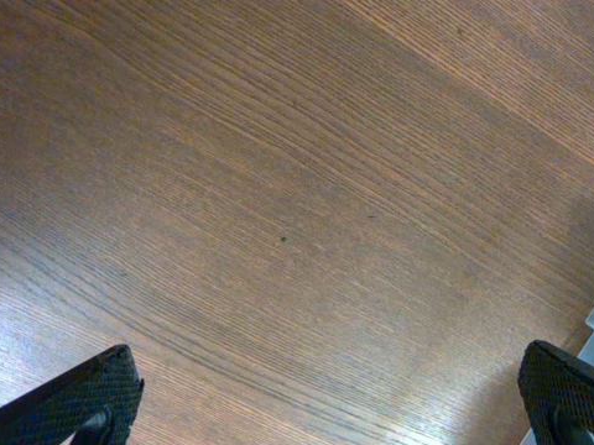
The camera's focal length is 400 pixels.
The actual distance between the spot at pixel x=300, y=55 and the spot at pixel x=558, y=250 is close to 232 mm.
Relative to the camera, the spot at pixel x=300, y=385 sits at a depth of 302 mm.
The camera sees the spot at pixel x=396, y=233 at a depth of 282 mm.
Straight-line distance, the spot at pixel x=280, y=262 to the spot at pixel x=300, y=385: 96 mm.
